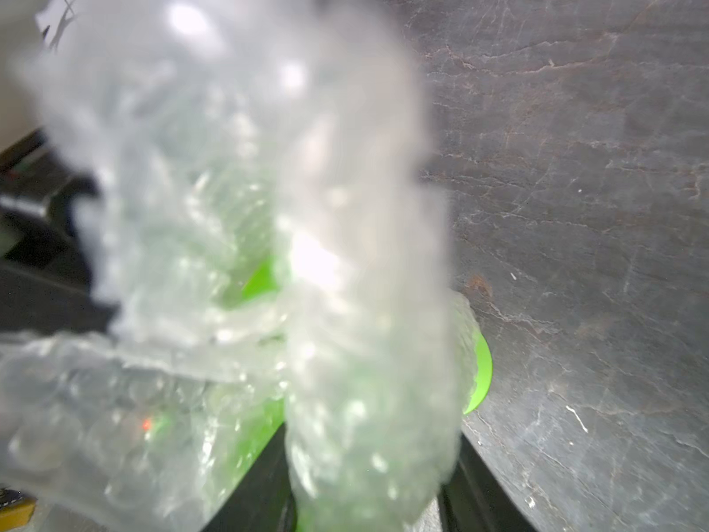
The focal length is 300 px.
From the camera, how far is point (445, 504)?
0.243 ft

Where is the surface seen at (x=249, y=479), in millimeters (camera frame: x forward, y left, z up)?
(71, 24, -46)

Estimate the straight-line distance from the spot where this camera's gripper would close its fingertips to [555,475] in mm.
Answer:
165

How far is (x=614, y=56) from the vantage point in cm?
20.9

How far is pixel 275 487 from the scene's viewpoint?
70mm

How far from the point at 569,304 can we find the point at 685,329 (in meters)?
0.056

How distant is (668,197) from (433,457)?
0.750 feet

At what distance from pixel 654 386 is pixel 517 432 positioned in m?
0.082

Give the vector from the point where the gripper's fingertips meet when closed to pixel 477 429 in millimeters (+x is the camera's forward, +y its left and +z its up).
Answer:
(114, -83, -59)

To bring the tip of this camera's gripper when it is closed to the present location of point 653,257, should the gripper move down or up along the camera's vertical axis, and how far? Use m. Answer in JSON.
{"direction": "up", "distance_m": 0.055}

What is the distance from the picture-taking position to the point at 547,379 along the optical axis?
0.633 ft

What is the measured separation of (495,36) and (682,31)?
5.04 inches

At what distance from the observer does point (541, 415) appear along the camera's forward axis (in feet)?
0.627

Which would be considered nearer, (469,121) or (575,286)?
(575,286)

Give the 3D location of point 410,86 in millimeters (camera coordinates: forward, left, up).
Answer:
(299, -58, 170)

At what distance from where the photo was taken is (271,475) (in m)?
0.072

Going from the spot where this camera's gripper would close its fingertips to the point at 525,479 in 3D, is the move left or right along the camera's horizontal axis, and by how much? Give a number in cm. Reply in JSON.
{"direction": "right", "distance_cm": 10.7}

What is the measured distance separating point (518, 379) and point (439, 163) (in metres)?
0.178

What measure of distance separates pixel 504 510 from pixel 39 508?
79.9 cm

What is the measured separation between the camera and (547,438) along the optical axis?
7.35 inches

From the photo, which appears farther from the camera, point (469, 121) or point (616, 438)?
point (469, 121)

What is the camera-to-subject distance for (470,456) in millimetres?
74

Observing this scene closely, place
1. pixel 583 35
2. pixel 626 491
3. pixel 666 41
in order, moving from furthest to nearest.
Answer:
pixel 583 35 → pixel 666 41 → pixel 626 491

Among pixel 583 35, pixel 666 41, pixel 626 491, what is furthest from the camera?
pixel 583 35

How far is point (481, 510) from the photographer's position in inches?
2.39

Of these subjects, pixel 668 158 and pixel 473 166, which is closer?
pixel 668 158

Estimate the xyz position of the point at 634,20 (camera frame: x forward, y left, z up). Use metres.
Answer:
(0.207, -0.206, 0.168)
